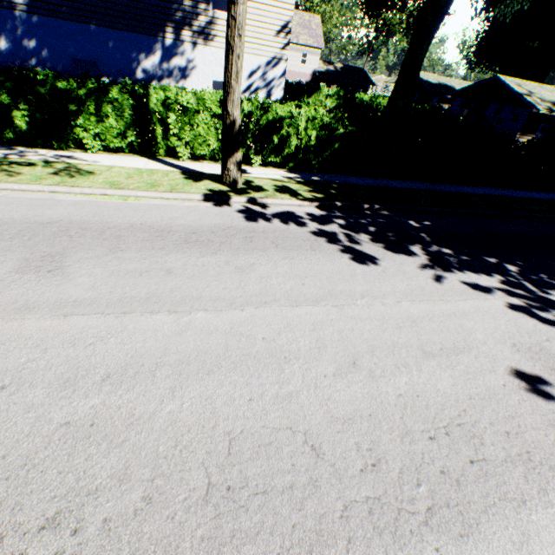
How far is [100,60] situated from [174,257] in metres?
10.2

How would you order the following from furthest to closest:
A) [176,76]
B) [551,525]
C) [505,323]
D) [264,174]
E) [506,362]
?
[176,76]
[264,174]
[505,323]
[506,362]
[551,525]

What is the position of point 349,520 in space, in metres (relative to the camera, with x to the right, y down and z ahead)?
(0.66, 2.20, 2.51)

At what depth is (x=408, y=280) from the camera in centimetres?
588

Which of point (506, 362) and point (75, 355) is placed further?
point (506, 362)

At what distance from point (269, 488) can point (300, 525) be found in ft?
1.26

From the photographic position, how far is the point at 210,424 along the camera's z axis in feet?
9.84

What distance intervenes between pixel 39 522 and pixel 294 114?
11270 mm

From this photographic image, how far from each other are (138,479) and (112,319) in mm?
2174

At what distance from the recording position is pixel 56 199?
21.6ft

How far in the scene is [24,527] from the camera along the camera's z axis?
2189mm

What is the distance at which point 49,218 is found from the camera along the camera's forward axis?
5.84 metres

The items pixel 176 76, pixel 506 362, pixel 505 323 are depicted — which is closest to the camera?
pixel 506 362

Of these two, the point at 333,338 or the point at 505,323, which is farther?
the point at 505,323

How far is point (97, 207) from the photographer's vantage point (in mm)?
6539

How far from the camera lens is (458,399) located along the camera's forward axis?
3.70 metres

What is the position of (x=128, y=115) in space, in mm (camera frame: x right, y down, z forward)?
(-4911, -5341, 9164)

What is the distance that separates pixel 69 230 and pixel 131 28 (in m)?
9.17

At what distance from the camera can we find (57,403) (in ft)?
9.68

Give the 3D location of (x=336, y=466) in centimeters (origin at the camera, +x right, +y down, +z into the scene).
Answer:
(60, 194, 284)

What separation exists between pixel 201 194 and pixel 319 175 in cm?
523

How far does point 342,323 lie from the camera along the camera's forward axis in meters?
4.53

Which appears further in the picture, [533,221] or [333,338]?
[533,221]
